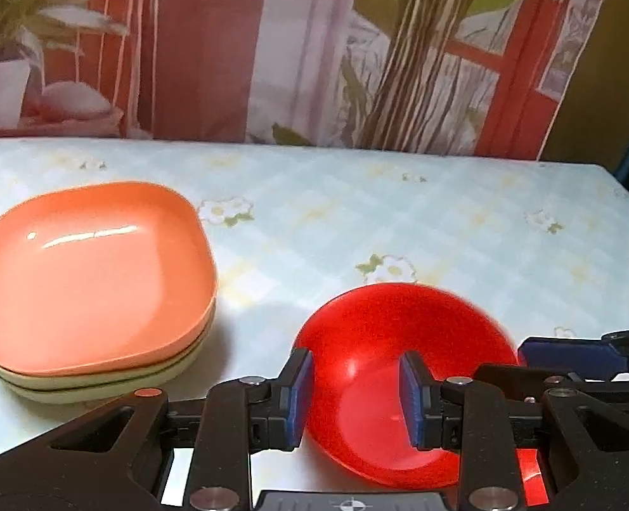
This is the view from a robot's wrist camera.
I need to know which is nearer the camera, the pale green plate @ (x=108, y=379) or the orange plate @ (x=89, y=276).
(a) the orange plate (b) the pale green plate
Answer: (b)
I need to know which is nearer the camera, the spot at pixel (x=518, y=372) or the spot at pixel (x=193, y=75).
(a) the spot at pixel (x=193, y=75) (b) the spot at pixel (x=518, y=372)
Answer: (b)
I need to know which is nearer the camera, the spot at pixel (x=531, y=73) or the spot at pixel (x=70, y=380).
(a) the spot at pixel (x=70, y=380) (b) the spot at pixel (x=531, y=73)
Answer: (a)
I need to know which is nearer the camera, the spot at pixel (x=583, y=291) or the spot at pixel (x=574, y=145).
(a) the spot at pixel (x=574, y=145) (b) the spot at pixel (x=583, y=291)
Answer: (b)
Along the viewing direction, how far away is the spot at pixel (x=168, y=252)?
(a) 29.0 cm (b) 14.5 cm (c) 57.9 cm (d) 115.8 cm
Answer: (a)
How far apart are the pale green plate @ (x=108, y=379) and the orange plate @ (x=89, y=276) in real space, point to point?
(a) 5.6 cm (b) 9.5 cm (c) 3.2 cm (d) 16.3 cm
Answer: (b)
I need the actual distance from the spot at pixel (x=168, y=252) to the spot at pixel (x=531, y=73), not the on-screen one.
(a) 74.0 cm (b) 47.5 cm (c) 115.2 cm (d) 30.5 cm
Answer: (b)
